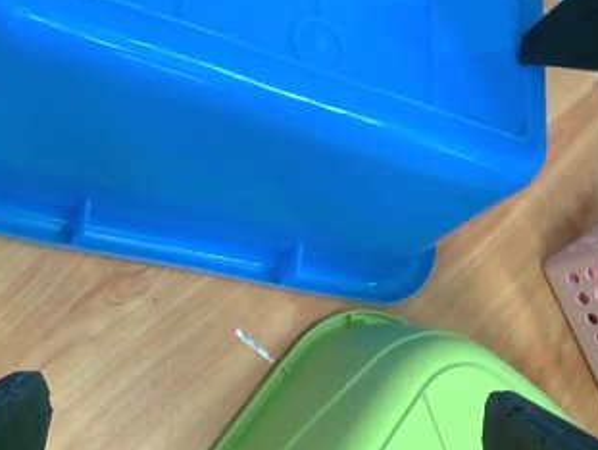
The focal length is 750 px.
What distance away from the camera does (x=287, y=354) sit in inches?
15.27

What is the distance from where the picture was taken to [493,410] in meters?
0.14

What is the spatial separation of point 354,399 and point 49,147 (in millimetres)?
164

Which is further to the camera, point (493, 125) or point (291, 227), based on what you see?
point (291, 227)

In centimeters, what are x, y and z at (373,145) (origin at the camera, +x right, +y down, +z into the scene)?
(2.9, -3.0, 29.7)

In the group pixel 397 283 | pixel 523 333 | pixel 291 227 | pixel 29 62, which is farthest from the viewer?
pixel 523 333

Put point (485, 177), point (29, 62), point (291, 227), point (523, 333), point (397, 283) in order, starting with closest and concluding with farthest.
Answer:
1. point (29, 62)
2. point (485, 177)
3. point (291, 227)
4. point (397, 283)
5. point (523, 333)

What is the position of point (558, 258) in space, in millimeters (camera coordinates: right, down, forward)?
(170, 23, 502)

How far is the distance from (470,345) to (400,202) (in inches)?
3.00

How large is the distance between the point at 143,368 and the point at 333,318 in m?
0.11

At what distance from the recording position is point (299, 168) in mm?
308

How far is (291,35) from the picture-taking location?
0.924ft

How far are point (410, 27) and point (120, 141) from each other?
4.92 inches

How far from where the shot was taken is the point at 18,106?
0.870 feet

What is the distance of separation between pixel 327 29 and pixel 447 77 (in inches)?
2.27

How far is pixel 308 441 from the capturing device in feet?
1.04

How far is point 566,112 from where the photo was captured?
0.56 meters

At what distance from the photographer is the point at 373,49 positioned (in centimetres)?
30.1

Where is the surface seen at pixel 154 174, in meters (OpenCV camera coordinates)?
(-0.059, -0.020, 0.310)

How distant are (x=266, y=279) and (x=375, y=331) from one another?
0.06 meters

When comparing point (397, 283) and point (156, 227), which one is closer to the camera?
point (156, 227)

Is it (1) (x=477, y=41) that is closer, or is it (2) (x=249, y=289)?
(1) (x=477, y=41)

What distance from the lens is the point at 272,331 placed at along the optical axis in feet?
1.28
